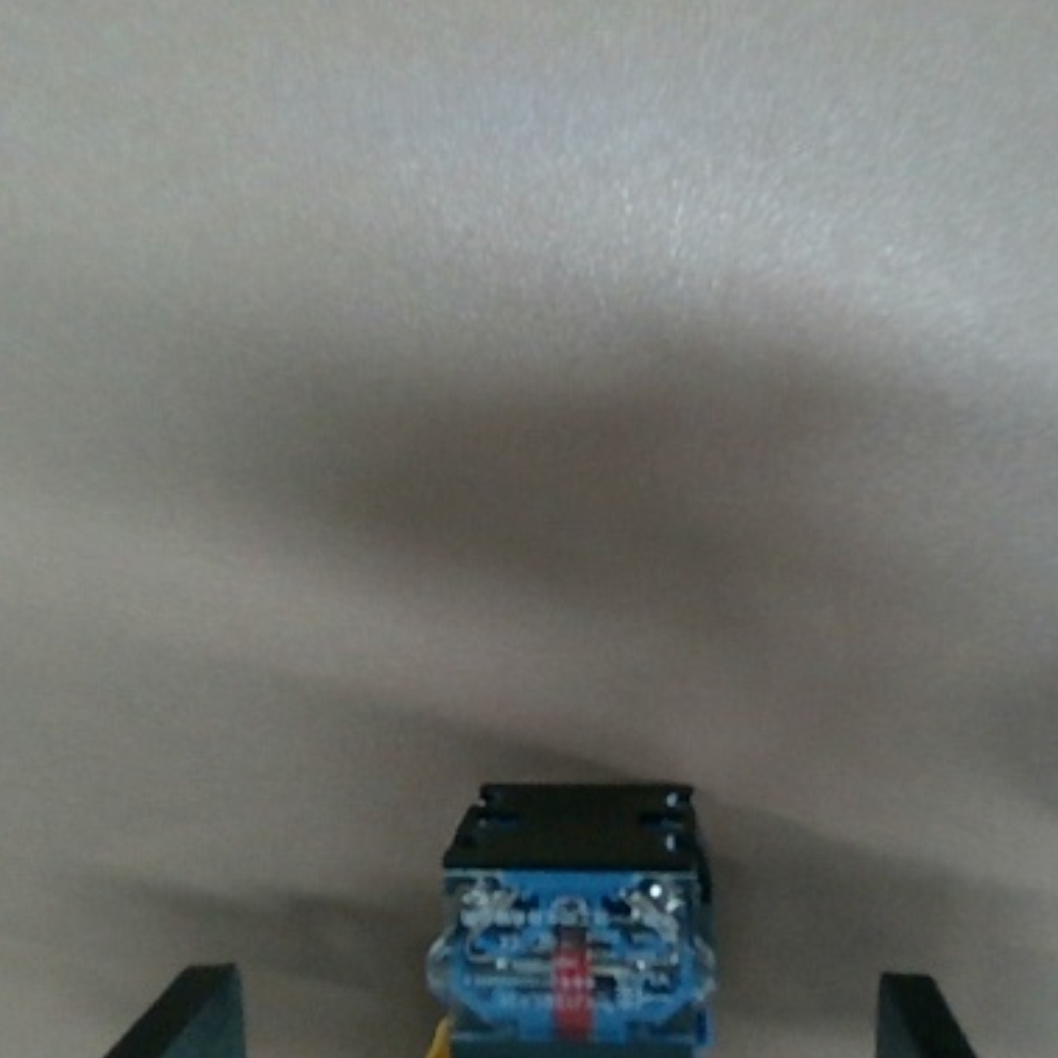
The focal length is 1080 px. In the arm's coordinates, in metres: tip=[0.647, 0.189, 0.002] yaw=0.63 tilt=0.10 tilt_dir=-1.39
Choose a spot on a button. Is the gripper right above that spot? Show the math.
Button: pixel (570, 978)
Where the gripper would land: (569, 997)
Gap right in the image: about 0.003 m
Gap up in the image: about 0.016 m
Image right, in the arm's axes = (cos(yaw), sin(yaw)) = (cos(0.63), sin(0.63)) = (0.808, 0.589)
Image up, in the arm's axes = (-sin(yaw), cos(yaw)) = (-0.589, 0.808)
Move = gap right * image right + gap up * image up = 0.003 * (0.808, 0.589) + 0.016 * (-0.589, 0.808) = (-0.007, 0.015) m
Goal = tip + move = (0.647, 0.189) + (-0.007, 0.015) = (0.640, 0.204) m
Distance to move = sqrt((-0.007)^2 + 0.015^2) = 0.017 m
Lined up (within 0.02 m)? 0.017 < 0.02, so yes
